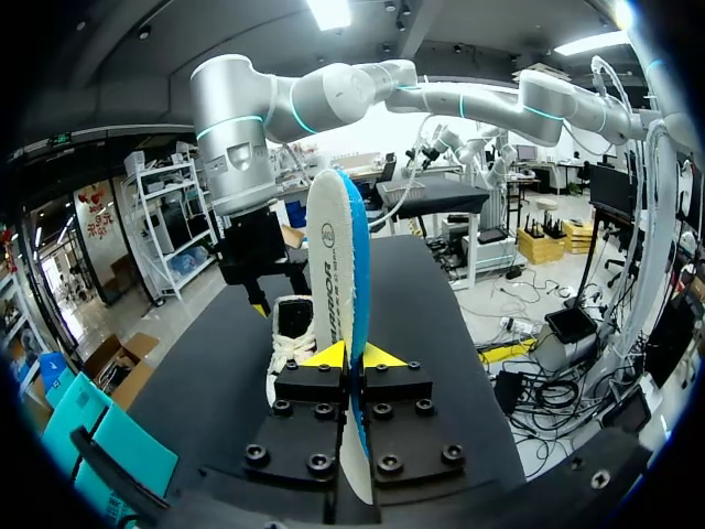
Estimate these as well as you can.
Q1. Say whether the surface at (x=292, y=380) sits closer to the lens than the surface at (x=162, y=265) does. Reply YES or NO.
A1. YES

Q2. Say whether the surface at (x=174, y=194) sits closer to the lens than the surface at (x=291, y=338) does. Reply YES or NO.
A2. NO

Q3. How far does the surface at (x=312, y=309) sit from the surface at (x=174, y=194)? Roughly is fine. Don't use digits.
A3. three hundred fifty-five centimetres

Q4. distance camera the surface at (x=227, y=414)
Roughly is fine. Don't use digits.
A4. twenty-seven centimetres

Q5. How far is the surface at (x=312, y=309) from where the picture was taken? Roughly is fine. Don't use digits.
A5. thirty-three centimetres

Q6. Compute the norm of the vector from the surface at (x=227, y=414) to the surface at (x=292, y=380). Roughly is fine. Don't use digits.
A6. thirty-four centimetres

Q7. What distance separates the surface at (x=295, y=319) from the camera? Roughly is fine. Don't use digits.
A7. thirty-four centimetres

